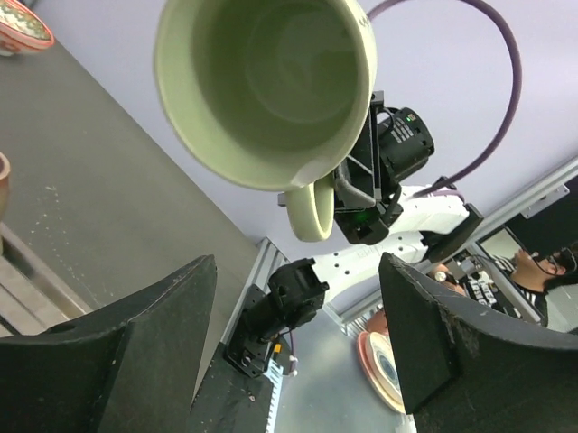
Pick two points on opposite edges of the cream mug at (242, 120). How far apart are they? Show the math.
Physical span ≈ 8.0 cm
Edge pixels: (170, 120), (364, 120)
Apparent span = 364 − 170 = 194 px
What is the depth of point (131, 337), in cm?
7.6
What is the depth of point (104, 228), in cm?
48.8
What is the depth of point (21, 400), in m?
0.051
